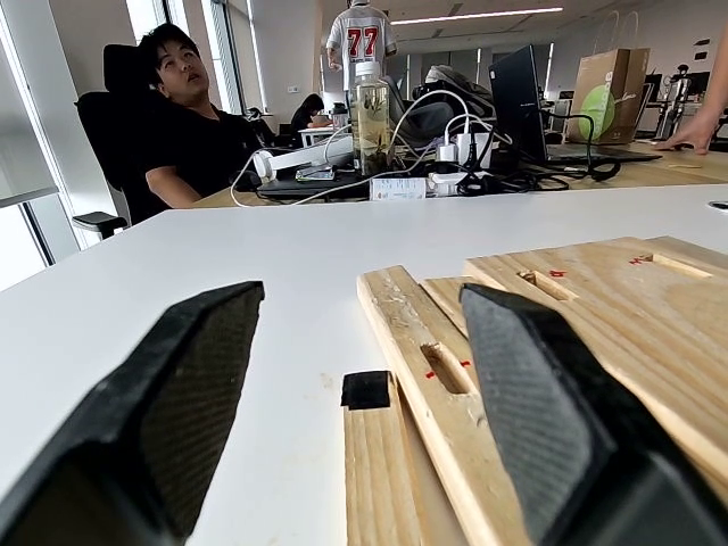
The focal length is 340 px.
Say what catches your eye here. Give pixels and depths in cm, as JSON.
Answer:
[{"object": "black end cap", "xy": [365, 390], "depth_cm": 15.3}]

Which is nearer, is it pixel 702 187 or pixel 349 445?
pixel 349 445

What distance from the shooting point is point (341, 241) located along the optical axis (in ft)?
1.251

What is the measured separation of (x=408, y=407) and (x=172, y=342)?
0.114 meters

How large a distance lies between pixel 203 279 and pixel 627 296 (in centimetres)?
31.5

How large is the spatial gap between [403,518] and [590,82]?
1.459m

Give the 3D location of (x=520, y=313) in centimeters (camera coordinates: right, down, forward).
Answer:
(3.1, 0.6, 6.8)

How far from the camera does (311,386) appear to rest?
17.7cm

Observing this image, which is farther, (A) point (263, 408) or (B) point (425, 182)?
(B) point (425, 182)

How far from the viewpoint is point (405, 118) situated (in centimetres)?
65.3

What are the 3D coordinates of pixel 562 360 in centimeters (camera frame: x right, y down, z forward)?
(3.4, 1.3, 5.9)

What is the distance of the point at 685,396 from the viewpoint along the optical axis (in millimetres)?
120

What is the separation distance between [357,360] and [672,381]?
13.4 centimetres

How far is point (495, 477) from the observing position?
0.337 ft

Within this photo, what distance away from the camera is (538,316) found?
6.7 centimetres

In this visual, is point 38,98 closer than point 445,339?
No

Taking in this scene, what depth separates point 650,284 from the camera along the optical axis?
0.634ft

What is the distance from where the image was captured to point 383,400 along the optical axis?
0.146 m
